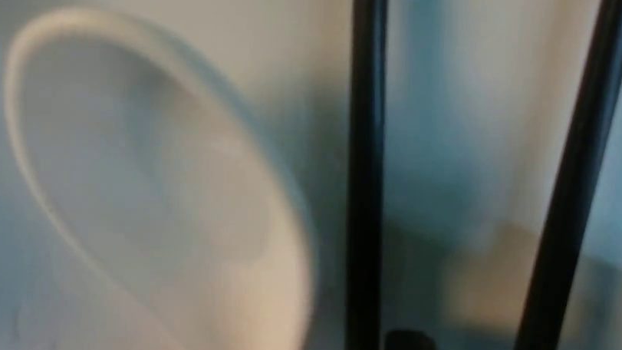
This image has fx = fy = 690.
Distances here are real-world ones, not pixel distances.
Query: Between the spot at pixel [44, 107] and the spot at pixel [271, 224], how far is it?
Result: approximately 1.6 inches
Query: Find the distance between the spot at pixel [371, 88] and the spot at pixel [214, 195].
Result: approximately 1.3 inches
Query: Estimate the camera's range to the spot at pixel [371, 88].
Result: approximately 4.3 inches
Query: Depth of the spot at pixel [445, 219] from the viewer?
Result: approximately 4.7 inches
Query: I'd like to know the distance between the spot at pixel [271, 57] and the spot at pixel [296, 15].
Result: approximately 0.3 inches
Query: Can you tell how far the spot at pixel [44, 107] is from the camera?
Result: approximately 4.4 inches
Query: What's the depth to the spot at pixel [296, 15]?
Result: approximately 4.2 inches
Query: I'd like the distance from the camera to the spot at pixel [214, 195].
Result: approximately 4.6 inches
